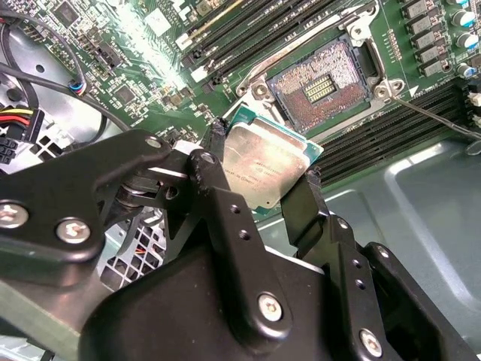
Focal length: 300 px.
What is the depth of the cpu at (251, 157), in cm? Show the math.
Physical span ~ 4.1 cm
Opposite edges: (225, 142), (295, 183)
Apparent span = sqrt((295 - 225)**2 + (183 - 142)**2) = 81 px
Depth = focal length * physical span / apparent span = 300 * 4.1 / 81 = 15.2 cm
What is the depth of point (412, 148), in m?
0.237
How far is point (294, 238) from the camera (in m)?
0.134
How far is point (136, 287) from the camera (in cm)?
6.2
